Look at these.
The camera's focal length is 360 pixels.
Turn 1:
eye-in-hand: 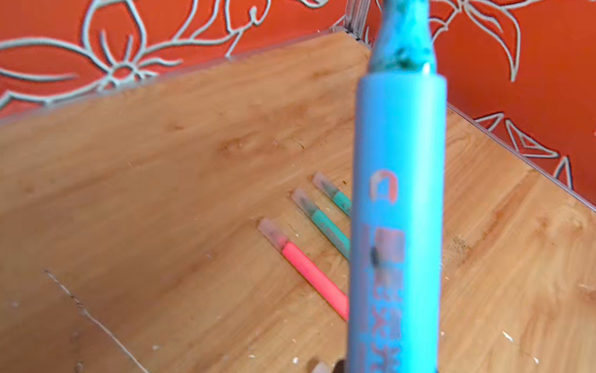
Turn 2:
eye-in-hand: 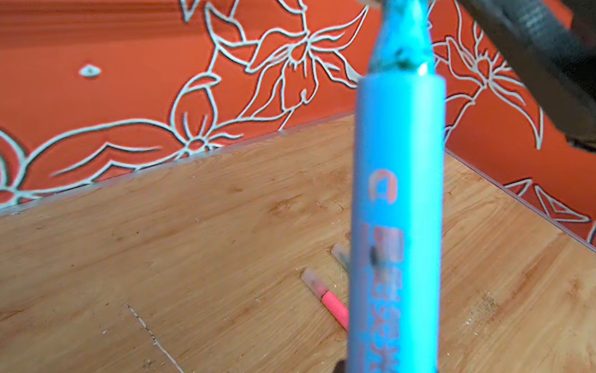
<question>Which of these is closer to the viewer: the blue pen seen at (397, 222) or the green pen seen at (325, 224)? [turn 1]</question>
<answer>blue pen</answer>
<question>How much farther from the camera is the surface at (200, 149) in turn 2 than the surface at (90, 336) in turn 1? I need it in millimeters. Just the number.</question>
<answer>317</answer>
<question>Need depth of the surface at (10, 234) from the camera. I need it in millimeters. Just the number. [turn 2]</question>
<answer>483</answer>
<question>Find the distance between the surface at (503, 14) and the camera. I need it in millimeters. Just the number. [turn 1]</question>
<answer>551</answer>
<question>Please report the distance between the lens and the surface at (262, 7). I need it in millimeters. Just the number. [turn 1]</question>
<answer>626</answer>
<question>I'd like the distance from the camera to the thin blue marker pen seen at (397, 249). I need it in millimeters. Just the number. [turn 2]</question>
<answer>54</answer>
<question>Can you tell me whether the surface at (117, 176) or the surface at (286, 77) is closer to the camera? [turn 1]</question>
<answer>surface at (117, 176)</answer>
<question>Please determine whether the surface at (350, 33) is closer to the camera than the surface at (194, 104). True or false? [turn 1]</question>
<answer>false</answer>
